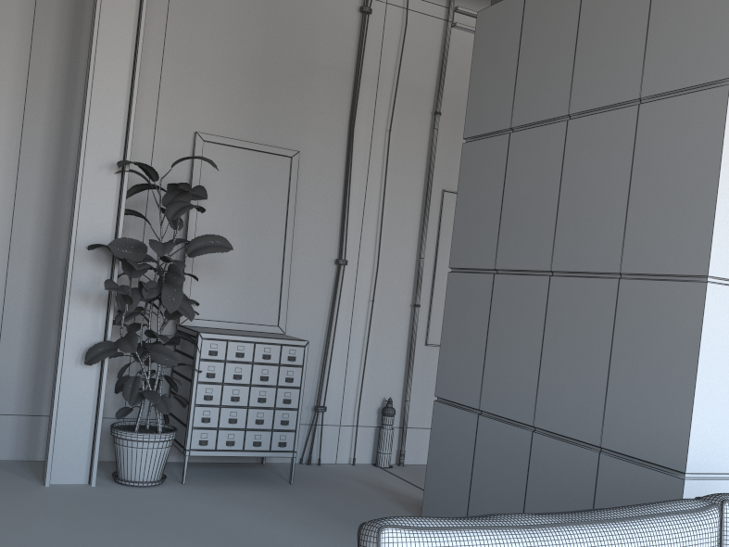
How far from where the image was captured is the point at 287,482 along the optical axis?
5.81 m

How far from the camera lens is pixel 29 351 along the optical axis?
563 centimetres

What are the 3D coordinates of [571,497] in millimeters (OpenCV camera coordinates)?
(1005, 1089, 3954)

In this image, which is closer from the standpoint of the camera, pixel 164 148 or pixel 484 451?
pixel 484 451

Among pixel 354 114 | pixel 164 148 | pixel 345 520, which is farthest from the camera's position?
pixel 354 114

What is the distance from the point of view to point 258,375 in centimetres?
564

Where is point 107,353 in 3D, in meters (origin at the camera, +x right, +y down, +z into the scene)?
(-1.59, 0.50, 5.07)

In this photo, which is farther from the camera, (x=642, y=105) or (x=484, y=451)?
(x=484, y=451)

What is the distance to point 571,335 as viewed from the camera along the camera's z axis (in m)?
4.09

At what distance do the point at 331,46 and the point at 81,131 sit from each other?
2.23 m

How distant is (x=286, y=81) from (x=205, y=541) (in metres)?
3.59

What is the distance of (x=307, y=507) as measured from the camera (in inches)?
205

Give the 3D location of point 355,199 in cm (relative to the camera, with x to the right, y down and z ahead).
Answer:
(-7, -59, 667)

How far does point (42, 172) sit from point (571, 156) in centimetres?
355

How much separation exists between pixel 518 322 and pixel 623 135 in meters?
1.15

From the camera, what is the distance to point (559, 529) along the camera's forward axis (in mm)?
1874

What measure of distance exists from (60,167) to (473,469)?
3442 millimetres

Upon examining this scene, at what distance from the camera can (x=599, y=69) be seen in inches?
163

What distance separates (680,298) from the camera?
11.5 ft

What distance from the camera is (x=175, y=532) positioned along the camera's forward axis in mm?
4394

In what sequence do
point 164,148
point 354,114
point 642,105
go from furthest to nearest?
point 354,114
point 164,148
point 642,105

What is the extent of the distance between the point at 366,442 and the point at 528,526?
5.00 meters

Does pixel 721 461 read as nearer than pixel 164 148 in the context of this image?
Yes
